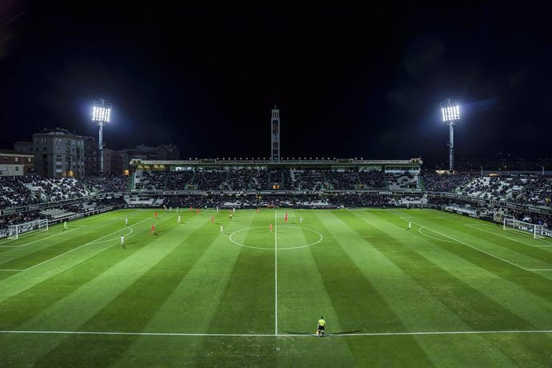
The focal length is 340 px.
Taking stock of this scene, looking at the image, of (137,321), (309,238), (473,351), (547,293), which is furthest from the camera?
(309,238)

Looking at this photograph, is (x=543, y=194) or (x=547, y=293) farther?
(x=543, y=194)

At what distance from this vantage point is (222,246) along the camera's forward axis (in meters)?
33.0

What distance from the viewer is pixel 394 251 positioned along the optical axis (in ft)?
101

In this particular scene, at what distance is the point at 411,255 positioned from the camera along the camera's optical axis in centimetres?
2931

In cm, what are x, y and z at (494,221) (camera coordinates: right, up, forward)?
(3098, -527, 4750)

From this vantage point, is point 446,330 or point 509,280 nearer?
point 446,330

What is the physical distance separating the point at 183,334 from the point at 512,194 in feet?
194

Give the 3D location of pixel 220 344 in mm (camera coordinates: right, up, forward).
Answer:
(-2410, -6952, 14539)

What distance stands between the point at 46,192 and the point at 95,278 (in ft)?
142

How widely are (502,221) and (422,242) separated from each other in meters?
20.3

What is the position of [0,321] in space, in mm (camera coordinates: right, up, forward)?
(-13569, -6755, 16516)

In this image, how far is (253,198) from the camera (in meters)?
78.1

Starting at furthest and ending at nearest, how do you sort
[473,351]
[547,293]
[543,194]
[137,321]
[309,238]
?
[543,194] → [309,238] → [547,293] → [137,321] → [473,351]

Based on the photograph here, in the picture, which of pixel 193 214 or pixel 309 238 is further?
pixel 193 214

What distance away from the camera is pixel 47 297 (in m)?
19.7

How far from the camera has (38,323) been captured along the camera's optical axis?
16.3m

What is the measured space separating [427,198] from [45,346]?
76.5m

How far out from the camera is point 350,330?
15.7m

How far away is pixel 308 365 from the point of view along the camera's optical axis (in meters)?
12.9

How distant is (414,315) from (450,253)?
51.2ft

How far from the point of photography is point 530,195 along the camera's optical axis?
171 feet

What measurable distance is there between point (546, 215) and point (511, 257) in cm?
2579
